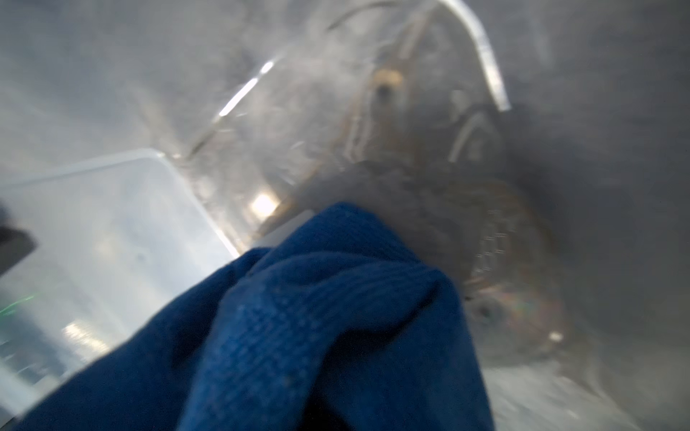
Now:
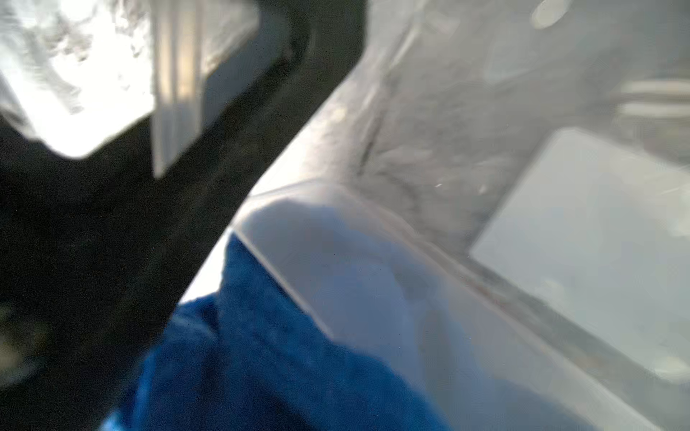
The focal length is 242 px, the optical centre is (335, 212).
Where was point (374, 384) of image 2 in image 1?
moved
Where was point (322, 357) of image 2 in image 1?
moved
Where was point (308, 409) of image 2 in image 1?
moved
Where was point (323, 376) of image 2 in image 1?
moved
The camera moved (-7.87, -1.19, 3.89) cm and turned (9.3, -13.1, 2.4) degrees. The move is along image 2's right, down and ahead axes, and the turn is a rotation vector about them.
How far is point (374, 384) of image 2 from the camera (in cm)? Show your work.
Match in image 1: it moved, so can't triangulate
Estimated depth ≈ 6.7 cm
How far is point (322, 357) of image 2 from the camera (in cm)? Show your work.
Match in image 1: it moved, so can't triangulate
Estimated depth ≈ 7.5 cm
